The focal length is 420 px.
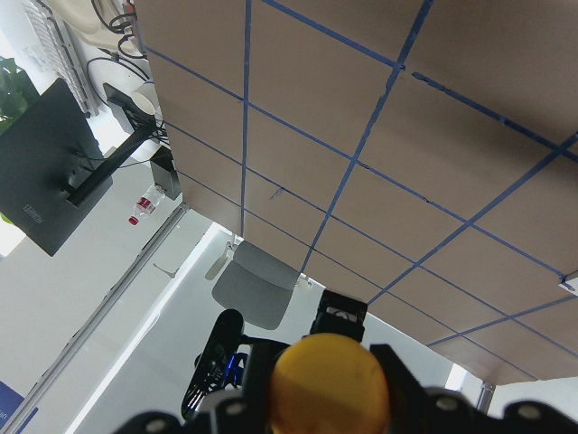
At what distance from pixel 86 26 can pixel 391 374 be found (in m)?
1.097

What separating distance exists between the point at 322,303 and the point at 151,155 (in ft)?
4.261

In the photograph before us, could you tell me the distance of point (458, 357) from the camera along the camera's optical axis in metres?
1.335

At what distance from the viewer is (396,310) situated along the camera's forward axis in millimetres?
1286

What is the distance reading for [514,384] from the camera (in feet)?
4.650

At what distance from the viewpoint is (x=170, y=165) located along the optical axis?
1.385m

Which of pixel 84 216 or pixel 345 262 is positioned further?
pixel 84 216

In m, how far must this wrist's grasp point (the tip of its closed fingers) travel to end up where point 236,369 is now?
0.201

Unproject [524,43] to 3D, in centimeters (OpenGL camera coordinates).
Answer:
(26.1, 19.4, -46.8)

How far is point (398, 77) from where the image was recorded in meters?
0.591

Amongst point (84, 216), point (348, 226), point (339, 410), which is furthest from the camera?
point (84, 216)

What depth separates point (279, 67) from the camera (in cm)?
69.5

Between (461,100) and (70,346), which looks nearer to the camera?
(461,100)

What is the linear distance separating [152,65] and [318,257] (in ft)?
2.259

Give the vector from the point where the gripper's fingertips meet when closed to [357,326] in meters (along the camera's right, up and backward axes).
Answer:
(0.028, -0.008, -0.091)

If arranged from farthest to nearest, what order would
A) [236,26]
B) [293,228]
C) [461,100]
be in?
[293,228]
[236,26]
[461,100]

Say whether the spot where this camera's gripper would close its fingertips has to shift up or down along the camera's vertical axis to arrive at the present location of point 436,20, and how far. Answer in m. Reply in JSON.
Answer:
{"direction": "up", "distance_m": 0.291}

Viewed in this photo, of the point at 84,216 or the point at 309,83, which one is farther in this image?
the point at 84,216

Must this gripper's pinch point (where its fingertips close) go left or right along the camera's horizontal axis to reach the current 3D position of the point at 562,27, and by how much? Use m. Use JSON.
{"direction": "right", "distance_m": 0.271}

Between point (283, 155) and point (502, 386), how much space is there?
119.5cm

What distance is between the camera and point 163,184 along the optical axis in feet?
4.895

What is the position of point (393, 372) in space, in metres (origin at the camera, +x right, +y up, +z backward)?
(0.031, -0.047, -0.126)

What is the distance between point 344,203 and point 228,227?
0.618 metres

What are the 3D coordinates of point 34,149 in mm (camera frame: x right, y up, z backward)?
(-633, 166, -1035)

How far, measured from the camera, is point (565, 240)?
68.1cm

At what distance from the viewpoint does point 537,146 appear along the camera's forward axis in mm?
566

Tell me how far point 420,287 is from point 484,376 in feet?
1.728
